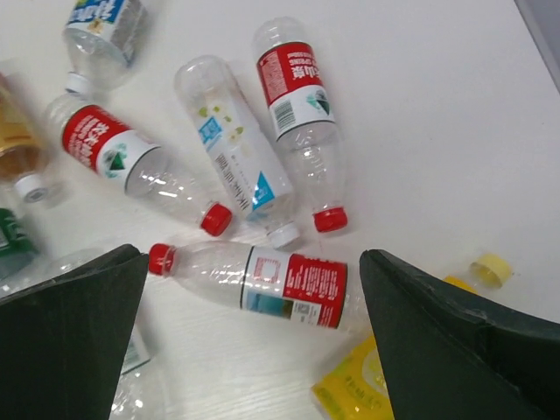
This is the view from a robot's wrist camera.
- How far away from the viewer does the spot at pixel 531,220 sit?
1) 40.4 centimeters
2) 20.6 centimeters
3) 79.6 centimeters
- 1
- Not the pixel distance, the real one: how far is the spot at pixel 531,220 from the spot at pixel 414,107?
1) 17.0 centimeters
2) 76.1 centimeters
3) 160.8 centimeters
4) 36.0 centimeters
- 1
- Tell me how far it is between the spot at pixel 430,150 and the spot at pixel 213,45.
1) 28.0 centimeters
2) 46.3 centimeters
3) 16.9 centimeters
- 1
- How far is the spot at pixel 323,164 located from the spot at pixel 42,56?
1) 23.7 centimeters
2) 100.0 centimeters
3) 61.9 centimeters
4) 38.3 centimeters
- 4
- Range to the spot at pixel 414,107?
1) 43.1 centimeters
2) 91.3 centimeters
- 1
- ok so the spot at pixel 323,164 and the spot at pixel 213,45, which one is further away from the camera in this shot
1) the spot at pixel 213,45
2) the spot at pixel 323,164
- 1
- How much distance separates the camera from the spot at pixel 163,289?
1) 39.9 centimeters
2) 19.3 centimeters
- 1
